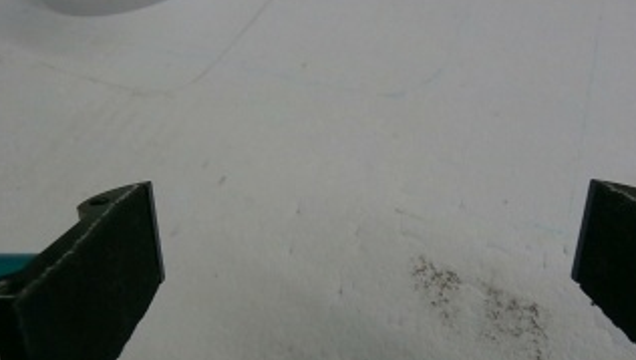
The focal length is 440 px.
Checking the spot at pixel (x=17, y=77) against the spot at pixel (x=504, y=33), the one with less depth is the spot at pixel (x=504, y=33).
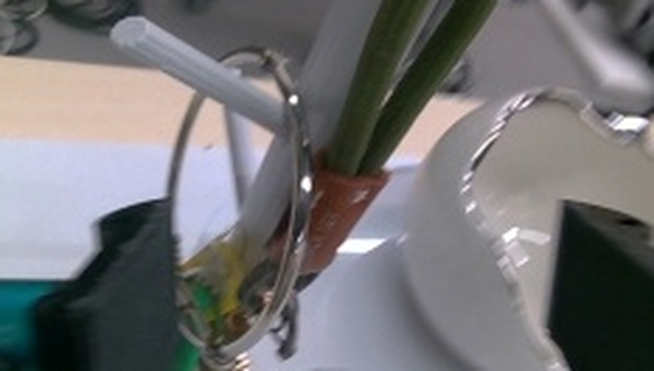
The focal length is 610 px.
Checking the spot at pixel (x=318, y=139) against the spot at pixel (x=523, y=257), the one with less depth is the spot at pixel (x=318, y=139).
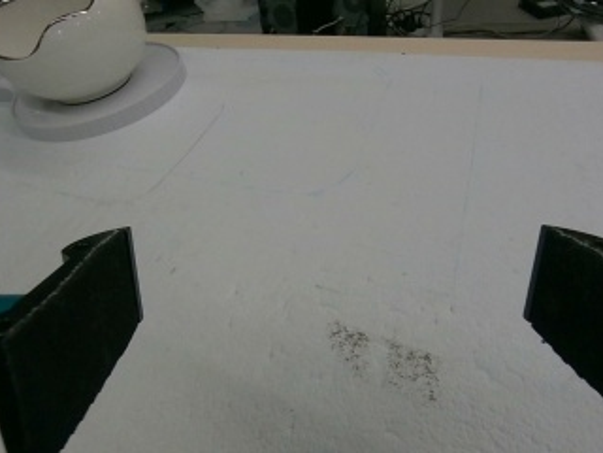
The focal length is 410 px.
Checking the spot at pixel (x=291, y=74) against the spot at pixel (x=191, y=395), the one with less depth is the spot at pixel (x=191, y=395).
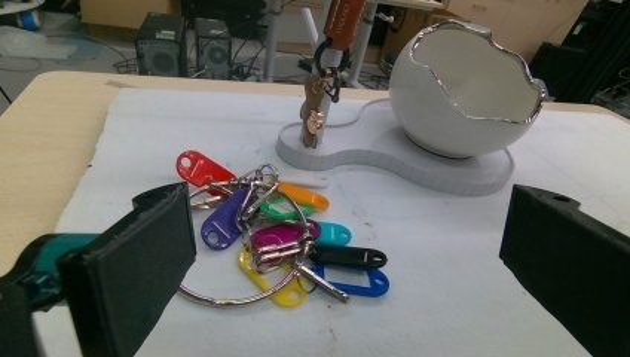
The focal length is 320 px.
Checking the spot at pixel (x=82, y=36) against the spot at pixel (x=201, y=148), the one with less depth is the spot at pixel (x=201, y=148).
